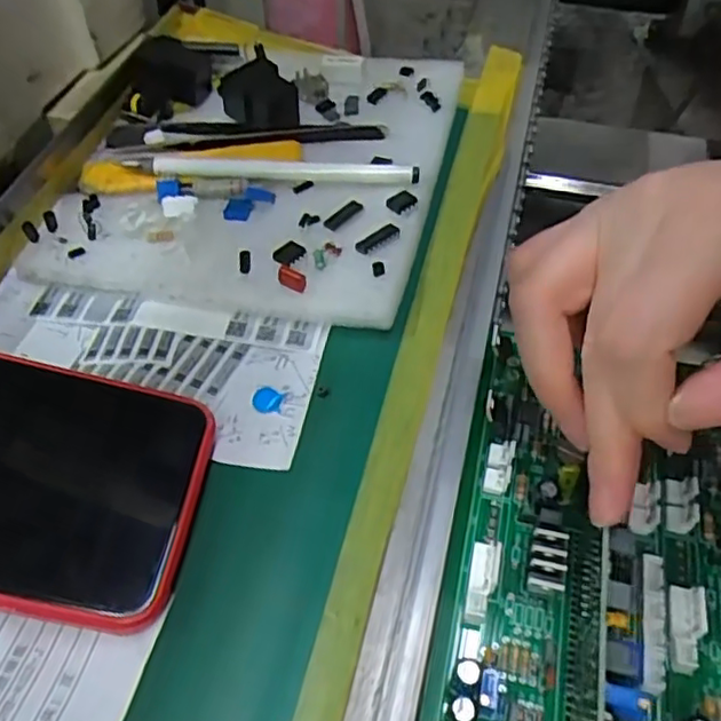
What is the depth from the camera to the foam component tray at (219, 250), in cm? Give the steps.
Edge pixels: (22, 227), (407, 281)
Real span parallel to the image plane ≈ 17.6 cm
Span in pixels = √((407 - 22)² + (281 - 227)²) = 389 px
Focal length ≈ 710 px
Depth = focal length × real span / span in pixels = 710 × 17.6 / 389 = 32.1 cm
